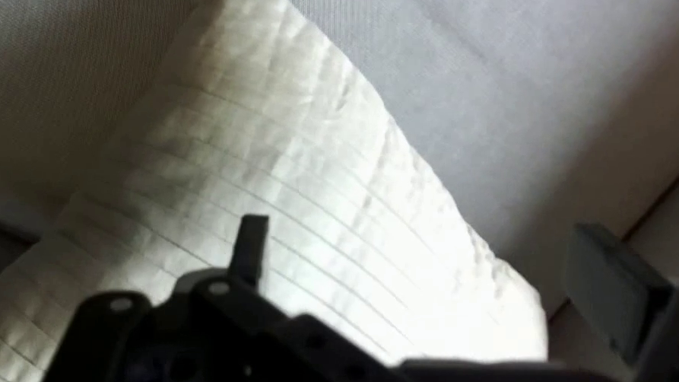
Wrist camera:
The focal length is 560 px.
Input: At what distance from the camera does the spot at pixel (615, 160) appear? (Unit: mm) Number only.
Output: 477
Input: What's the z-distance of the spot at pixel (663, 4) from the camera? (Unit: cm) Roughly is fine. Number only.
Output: 43
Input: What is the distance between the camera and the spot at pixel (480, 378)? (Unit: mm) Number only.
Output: 95
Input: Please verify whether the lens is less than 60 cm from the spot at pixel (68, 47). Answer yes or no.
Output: yes
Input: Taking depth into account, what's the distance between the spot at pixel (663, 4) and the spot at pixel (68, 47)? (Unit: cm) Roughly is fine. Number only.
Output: 42
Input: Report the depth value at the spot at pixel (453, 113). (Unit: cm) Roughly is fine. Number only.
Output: 42
